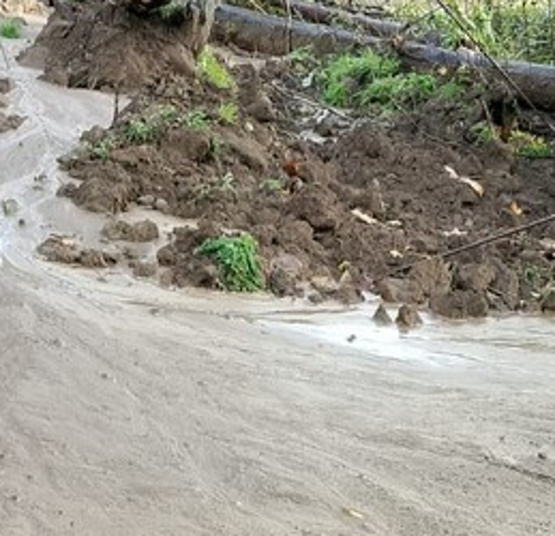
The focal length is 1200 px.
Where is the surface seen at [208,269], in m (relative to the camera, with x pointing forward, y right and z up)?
(7.15, -0.40, -0.01)

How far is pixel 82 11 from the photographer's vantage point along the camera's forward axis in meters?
11.7

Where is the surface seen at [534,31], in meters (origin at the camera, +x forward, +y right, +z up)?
(12.46, 2.65, 2.43)

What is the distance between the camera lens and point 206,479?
4.55 metres

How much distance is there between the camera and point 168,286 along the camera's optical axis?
704 centimetres

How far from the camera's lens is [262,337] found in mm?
6312

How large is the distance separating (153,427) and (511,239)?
4.69 metres

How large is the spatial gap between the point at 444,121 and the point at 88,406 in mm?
7029

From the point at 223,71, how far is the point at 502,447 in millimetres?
7372

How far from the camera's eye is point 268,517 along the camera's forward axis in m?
4.31

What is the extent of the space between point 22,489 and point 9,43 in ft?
28.3

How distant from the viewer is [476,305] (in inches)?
294

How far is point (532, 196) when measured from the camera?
390 inches

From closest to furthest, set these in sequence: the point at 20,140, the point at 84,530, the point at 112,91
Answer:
the point at 84,530 < the point at 20,140 < the point at 112,91

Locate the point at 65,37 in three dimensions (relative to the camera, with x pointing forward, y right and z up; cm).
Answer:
(1149, -195, 211)

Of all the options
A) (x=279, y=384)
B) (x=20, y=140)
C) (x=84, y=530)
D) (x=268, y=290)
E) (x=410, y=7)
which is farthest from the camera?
(x=410, y=7)

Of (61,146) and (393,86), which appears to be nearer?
(61,146)

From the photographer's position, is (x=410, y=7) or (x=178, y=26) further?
(x=410, y=7)

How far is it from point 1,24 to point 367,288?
6.77m

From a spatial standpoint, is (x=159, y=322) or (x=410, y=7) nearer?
(x=159, y=322)

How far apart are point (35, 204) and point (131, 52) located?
11.9 ft

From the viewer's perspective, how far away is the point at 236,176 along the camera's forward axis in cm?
884

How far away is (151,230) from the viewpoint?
7.63m
